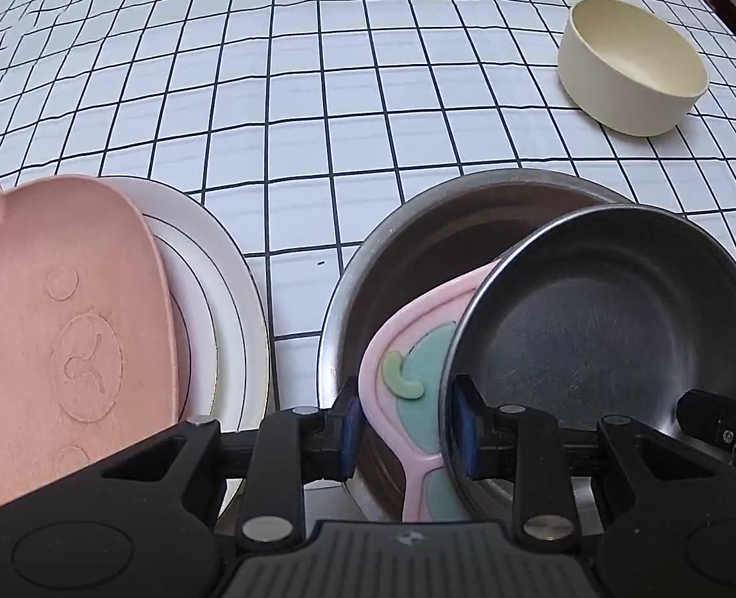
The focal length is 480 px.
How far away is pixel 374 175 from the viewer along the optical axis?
10.97 inches

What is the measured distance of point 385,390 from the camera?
13.8 cm

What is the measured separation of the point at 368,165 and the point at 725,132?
31.4 cm

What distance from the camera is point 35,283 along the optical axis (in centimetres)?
21.9

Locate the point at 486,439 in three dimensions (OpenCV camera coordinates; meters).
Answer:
(0.025, 0.031, 0.099)

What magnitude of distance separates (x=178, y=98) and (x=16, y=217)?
14.7cm

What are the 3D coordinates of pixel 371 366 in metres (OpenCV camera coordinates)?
(0.001, 0.020, 0.139)

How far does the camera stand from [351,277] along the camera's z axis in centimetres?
18.8

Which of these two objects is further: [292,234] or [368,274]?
[292,234]

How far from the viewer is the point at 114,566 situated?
0.167 ft

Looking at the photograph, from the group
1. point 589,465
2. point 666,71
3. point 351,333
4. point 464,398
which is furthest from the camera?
point 666,71

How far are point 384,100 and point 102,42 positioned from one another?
0.268 metres

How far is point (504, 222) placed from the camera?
7.92 inches

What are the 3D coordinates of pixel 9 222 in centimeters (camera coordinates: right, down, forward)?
(-20.4, -3.9, 21.4)

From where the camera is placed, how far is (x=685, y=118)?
31.4cm

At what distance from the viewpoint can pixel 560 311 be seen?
0.165 m

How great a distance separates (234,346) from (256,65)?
22.0 cm

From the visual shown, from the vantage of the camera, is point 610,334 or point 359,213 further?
point 359,213

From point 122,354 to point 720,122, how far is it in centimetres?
47.6

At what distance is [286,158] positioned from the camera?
0.928ft

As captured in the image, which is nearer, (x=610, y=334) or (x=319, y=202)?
(x=610, y=334)

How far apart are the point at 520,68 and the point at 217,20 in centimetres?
25.2

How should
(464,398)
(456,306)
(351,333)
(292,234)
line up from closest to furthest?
(464,398)
(456,306)
(351,333)
(292,234)
